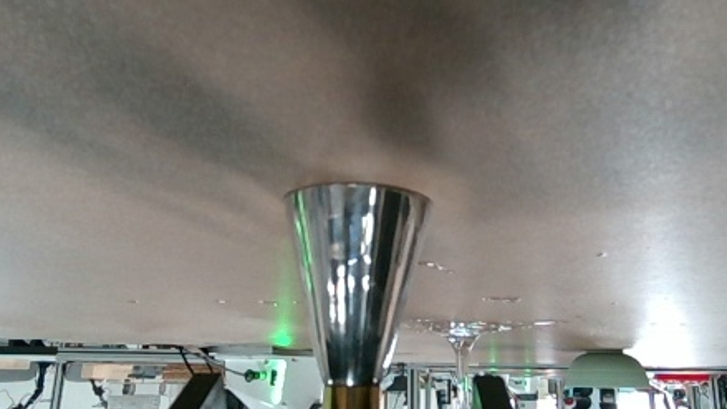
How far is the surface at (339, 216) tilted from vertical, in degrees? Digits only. 37
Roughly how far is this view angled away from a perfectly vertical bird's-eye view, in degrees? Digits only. 75
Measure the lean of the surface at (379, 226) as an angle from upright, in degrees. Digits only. 33
